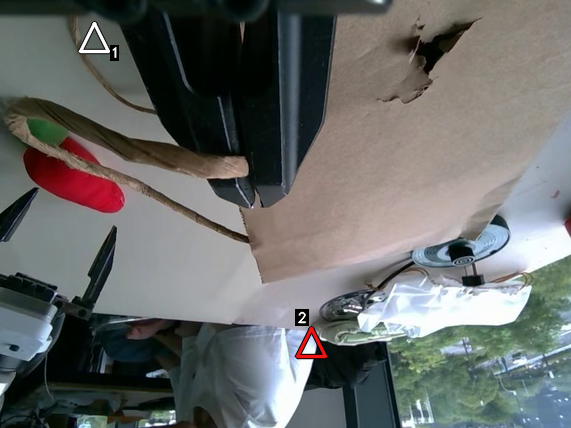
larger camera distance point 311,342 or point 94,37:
point 311,342
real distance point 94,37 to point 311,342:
0.863 meters
